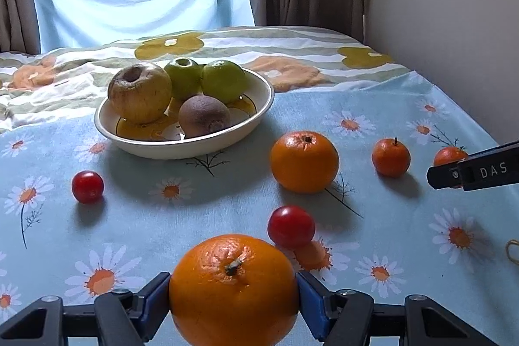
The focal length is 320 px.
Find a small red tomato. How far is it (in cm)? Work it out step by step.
Position in the image: (291, 226)
Edges: (267, 227), (315, 227)
Span in the image = 315 - 267 = 48 px
True span ≈ 3.3 cm
Depth = focal length × true span / span in the image = 320 × 3.3 / 48 = 22.0 cm
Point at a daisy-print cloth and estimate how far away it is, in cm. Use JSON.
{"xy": [6, 238], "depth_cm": 24.7}
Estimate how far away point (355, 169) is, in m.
0.290
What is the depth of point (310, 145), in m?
0.247
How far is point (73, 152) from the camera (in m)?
0.337
